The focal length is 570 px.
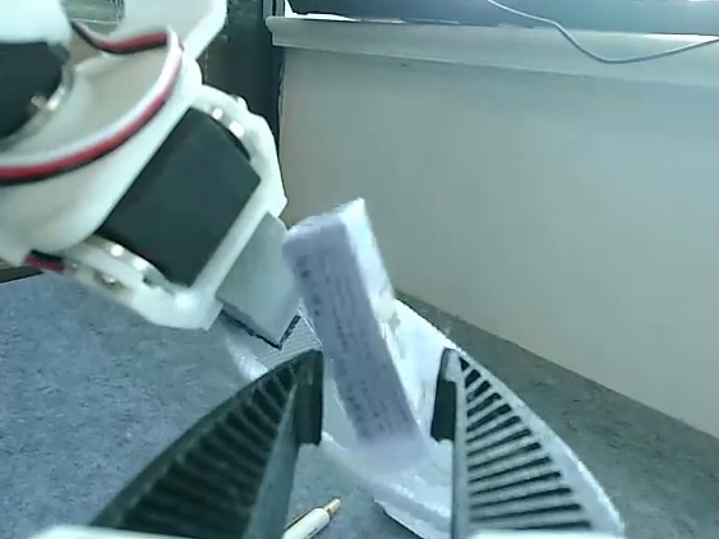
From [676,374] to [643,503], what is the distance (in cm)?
12.0

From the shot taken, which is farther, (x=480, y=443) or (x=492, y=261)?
(x=492, y=261)

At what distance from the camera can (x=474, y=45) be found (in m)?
0.45

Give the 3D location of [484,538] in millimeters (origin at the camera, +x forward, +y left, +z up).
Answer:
(76, -16, -35)

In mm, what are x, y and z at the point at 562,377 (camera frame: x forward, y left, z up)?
(469, -166, -88)

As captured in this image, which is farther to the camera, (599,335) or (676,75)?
(599,335)

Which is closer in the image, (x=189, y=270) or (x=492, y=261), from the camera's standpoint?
(x=189, y=270)

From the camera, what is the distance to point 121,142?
98mm

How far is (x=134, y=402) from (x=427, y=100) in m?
0.36

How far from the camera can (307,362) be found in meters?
0.13

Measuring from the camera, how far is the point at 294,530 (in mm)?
296

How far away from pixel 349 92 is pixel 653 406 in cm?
41.4

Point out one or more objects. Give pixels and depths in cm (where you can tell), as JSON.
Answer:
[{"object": "white printed eraser", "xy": [351, 326], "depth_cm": 12.2}, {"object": "pouch", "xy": [408, 493]}]

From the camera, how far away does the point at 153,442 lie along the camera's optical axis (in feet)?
1.19

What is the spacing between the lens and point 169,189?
103 millimetres

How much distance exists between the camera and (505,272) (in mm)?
514

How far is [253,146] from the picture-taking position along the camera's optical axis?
11.4 centimetres

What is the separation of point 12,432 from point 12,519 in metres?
0.08
